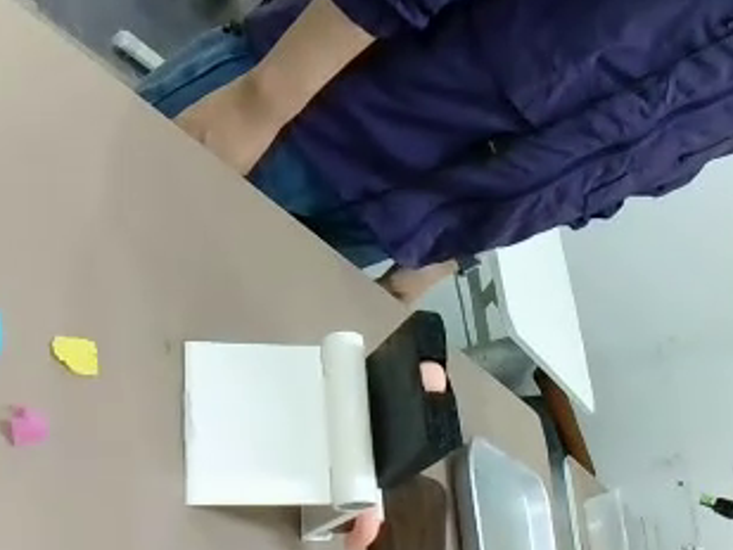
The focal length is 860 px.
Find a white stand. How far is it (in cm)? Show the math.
Position in the image: (278, 418)
Endpoints: (185, 445), (369, 433)
Apparent span = sqrt((369 - 185)^2 + (445 - 433)^2) = 184 px
True span ≈ 11.0 cm
Depth = focal length * true span / apparent span = 860 * 11.0 / 184 = 51.4 cm
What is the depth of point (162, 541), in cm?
46.5
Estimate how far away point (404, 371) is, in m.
0.508
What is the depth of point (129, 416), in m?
0.466
